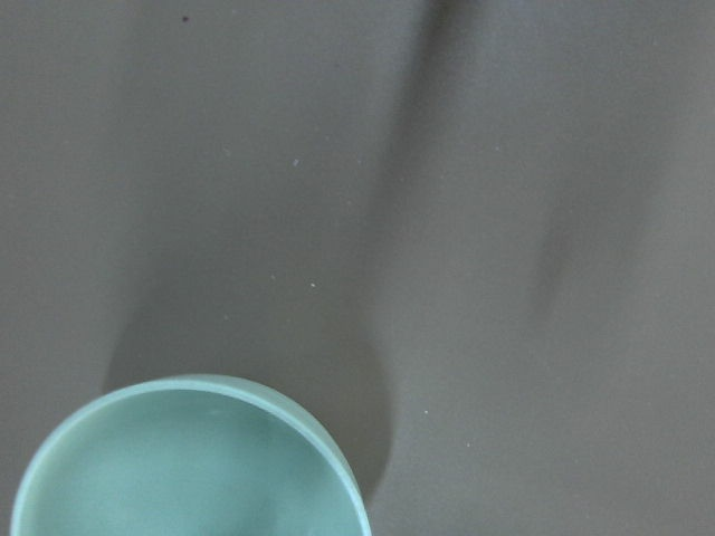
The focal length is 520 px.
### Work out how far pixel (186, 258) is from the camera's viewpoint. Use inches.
Somewhere near 9.1 inches.

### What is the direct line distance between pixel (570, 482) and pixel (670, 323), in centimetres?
About 8.4 centimetres.

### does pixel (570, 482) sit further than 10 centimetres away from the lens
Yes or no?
yes

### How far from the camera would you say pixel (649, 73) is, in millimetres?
It's about 214 millimetres away.

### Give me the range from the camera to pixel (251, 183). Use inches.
It's 8.9 inches away.

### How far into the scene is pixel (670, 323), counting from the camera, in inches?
About 8.8 inches from the camera.

